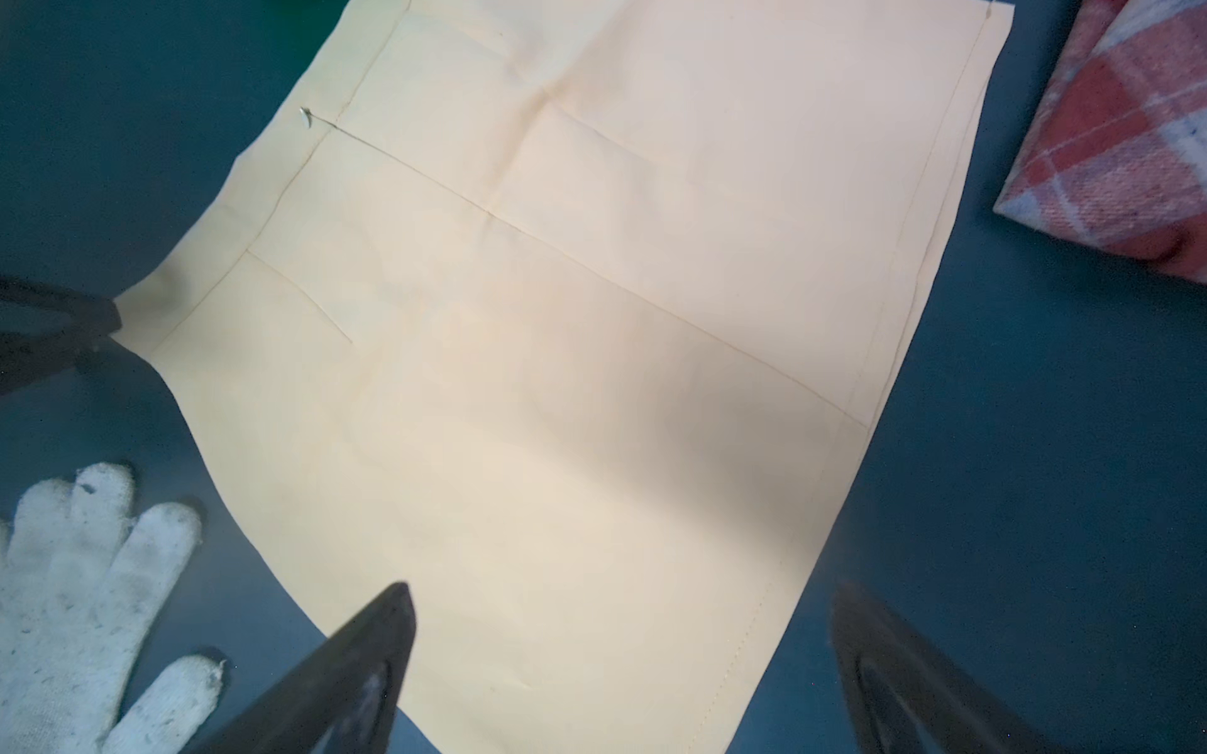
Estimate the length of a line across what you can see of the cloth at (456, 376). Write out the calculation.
Actual size: about 41.1 cm
Opposite edges: (163, 376), (891, 376)
Apparent size = 891 - 163 = 728 px
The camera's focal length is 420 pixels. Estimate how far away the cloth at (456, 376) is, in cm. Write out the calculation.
Depth = focal length * actual size / apparent size = 420 * 41.1 / 728 = 23.7 cm
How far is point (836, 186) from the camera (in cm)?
24.3
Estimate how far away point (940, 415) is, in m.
0.219
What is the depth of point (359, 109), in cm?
27.1
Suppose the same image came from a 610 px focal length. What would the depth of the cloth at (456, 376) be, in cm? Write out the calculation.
Depth = focal length * actual size / apparent size = 610 * 41.1 / 728 = 34.4 cm
